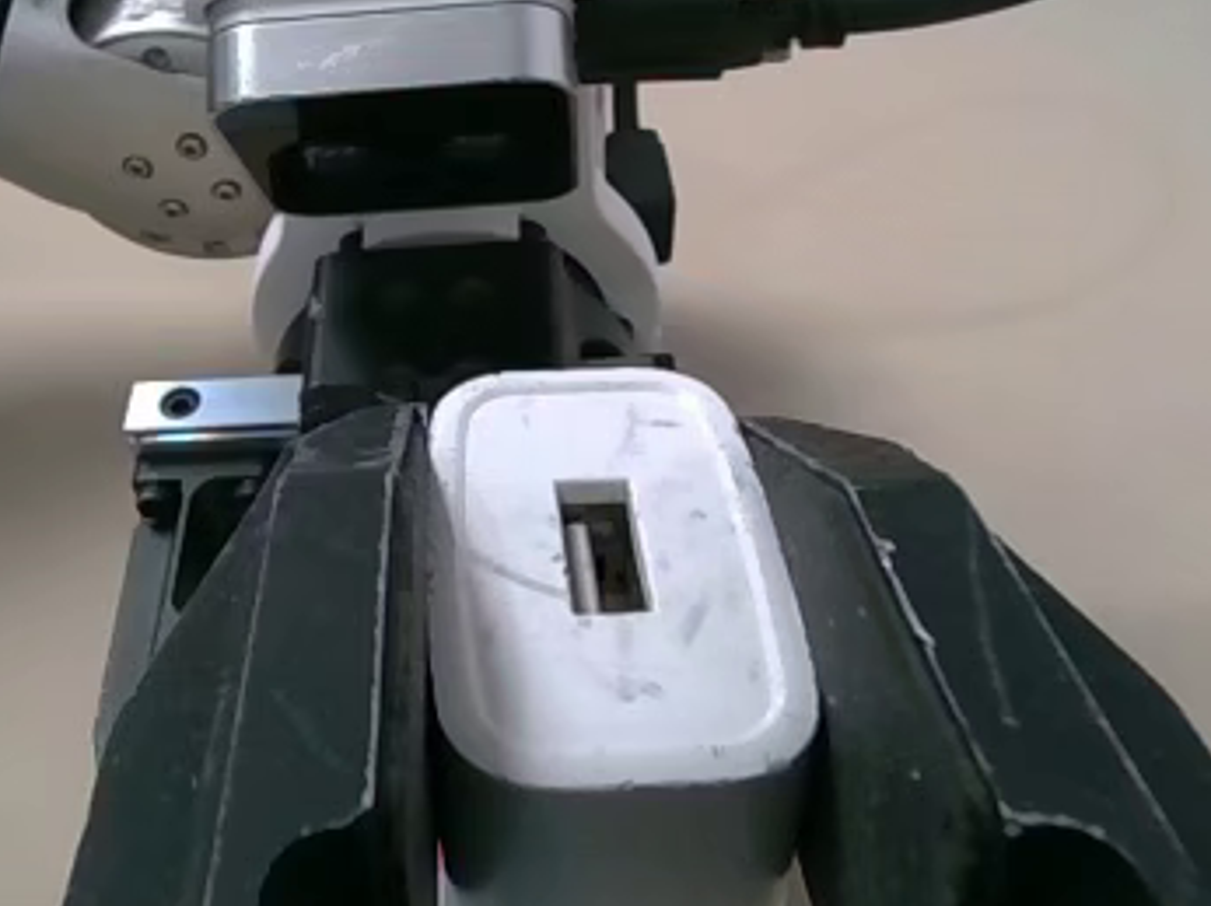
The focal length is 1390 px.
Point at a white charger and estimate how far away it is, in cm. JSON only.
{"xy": [607, 606], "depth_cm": 8.5}
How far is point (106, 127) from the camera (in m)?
0.254
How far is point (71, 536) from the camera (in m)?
0.274
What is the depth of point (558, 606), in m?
0.084
